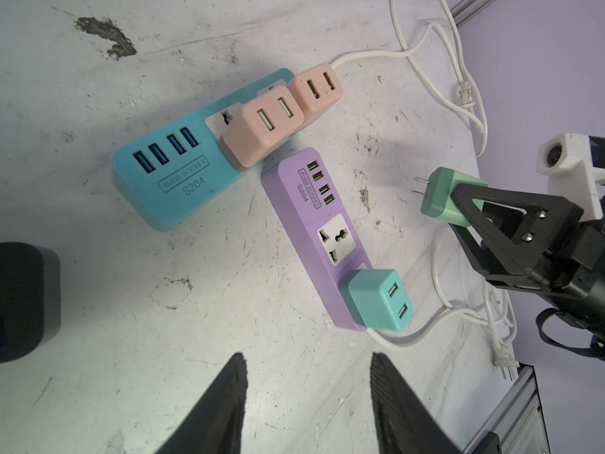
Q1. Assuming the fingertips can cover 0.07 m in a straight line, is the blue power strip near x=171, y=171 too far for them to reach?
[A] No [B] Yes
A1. [B] Yes

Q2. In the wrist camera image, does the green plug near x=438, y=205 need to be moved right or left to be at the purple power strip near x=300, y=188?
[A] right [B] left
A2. [B] left

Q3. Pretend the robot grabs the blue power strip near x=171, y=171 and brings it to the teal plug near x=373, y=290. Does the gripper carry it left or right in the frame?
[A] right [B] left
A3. [A] right

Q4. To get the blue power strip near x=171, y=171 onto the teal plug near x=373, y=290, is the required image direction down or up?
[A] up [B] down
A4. [B] down

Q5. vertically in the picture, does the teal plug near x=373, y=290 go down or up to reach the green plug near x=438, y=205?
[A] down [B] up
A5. [B] up

